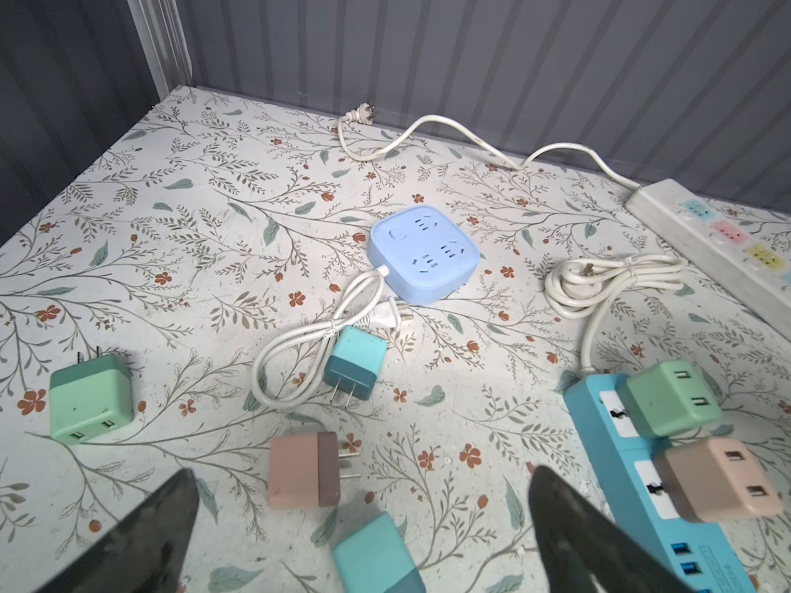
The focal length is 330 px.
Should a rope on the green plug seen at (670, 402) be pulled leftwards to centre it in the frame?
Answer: yes
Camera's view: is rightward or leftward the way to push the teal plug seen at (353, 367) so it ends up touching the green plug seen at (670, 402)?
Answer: rightward
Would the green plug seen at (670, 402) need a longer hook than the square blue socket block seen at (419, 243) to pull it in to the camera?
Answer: no
